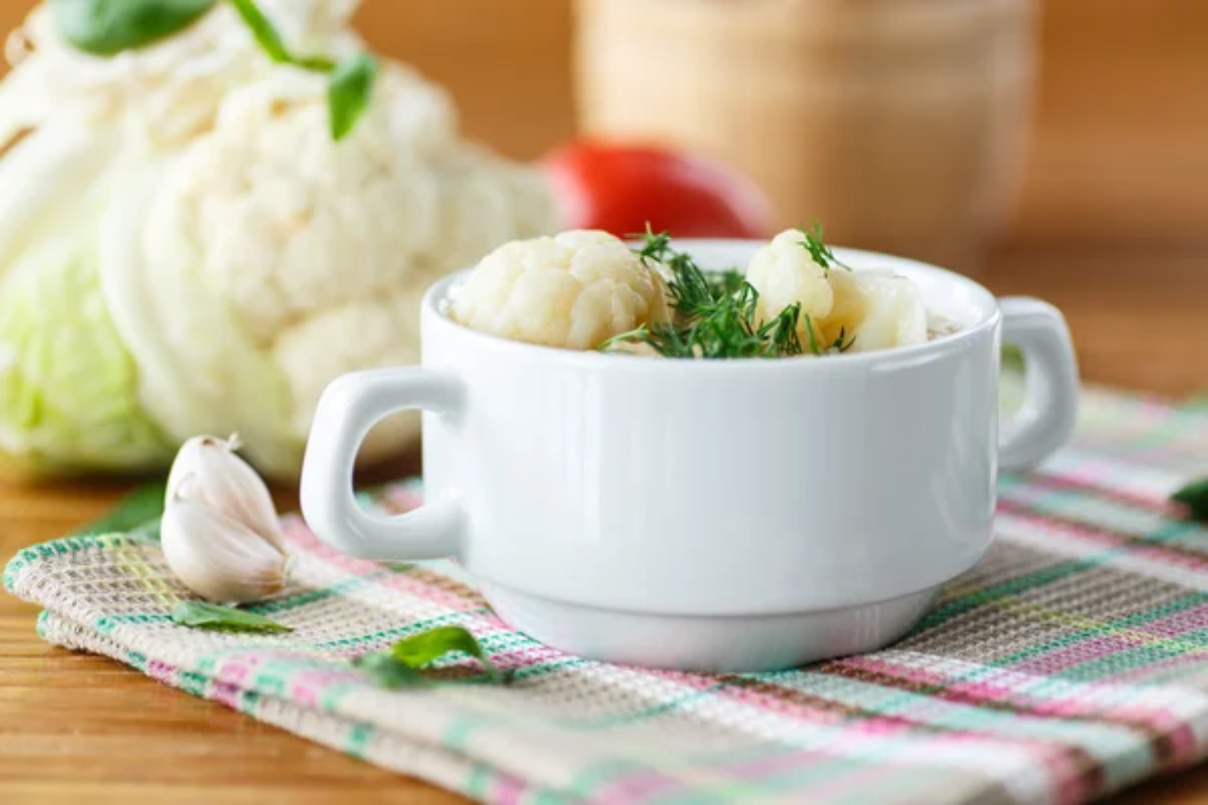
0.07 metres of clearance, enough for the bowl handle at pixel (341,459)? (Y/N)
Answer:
Y.
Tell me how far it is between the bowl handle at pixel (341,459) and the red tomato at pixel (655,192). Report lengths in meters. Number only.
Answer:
0.370
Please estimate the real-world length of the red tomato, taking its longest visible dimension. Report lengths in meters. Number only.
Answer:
0.069
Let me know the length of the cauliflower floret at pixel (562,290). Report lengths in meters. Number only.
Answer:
0.037
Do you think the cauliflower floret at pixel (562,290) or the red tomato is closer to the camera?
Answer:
cauliflower floret
